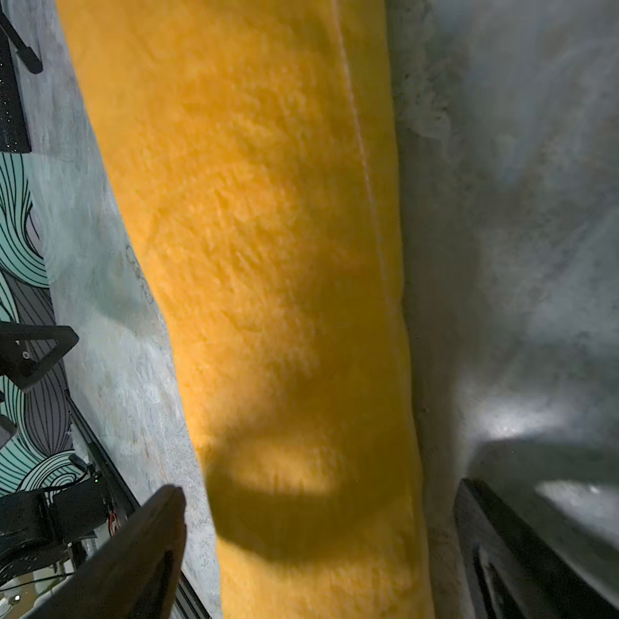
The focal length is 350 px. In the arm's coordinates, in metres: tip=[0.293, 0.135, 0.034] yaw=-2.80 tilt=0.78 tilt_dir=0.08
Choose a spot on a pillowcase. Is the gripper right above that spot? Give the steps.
Pillowcase: at (265, 267)
Going straight down, the gripper lands at: (311, 504)
Offset right in the picture ≈ -0.007 m
Offset up in the picture ≈ 0.062 m
Picture right, in the arm's axes = (cos(yaw), sin(yaw)) = (cos(-2.80), sin(-2.80)) = (-0.942, -0.335)
Picture up, in the arm's axes = (-sin(yaw), cos(yaw)) = (0.335, -0.942)
Move = offset right * picture right + offset up * picture up = -0.007 * (-0.942, -0.335) + 0.062 * (0.335, -0.942) = (0.027, -0.056) m
Target = tip + move = (0.293, 0.135) + (0.027, -0.056) = (0.320, 0.079) m
Distance to move = sqrt(0.027^2 + (-0.056)^2) = 0.062 m
Lined up (within 0.02 m)? 0.062 >= 0.02, so no
